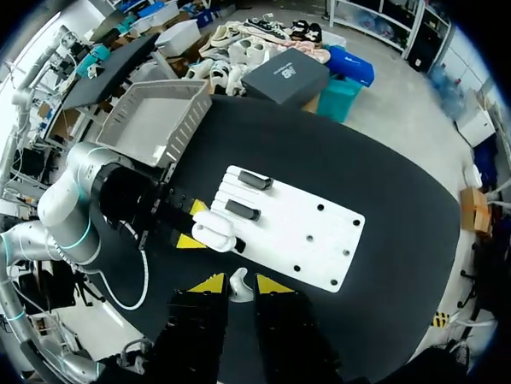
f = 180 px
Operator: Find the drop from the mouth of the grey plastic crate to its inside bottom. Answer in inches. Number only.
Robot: 3.1
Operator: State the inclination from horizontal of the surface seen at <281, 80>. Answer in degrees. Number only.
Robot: 6
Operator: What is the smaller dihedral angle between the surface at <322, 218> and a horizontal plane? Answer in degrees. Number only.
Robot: 1
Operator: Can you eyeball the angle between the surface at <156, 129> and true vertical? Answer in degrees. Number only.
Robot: 90
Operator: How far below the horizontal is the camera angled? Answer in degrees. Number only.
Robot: 74
